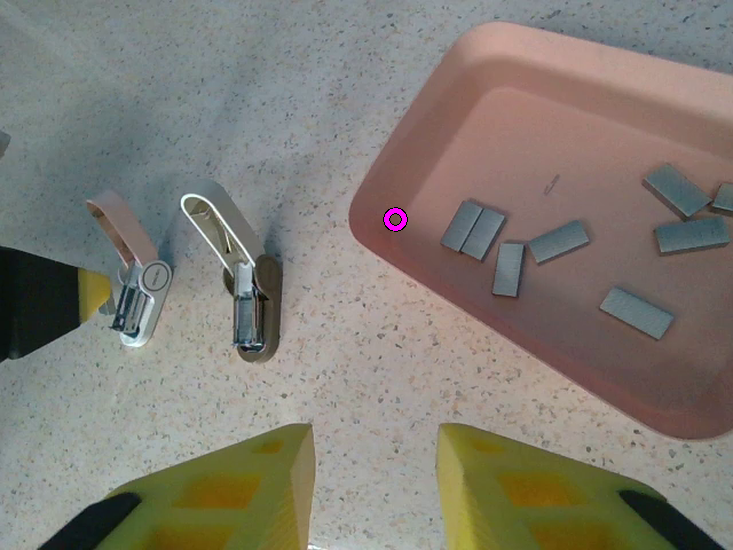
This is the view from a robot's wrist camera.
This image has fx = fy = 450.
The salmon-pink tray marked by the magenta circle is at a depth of 26 cm.
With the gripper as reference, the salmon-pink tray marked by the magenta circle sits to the right.
